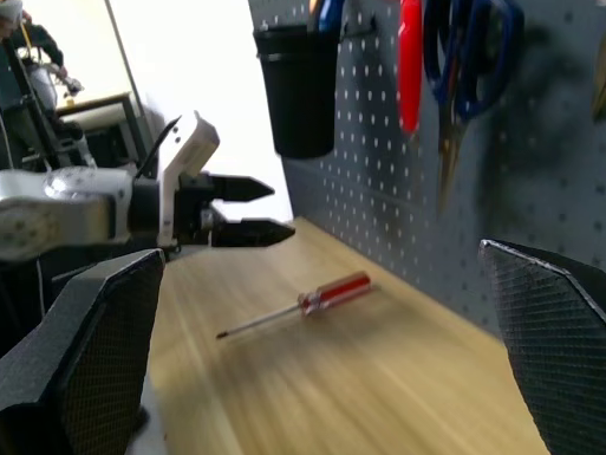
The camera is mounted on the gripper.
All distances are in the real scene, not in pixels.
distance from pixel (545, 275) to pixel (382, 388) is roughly 336 mm
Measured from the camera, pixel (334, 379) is 413 mm away.
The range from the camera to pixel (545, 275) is 81 mm.
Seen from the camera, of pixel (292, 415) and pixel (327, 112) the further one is pixel (327, 112).
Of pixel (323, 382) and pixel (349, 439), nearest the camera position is pixel (349, 439).
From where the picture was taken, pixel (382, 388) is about 391 mm away.
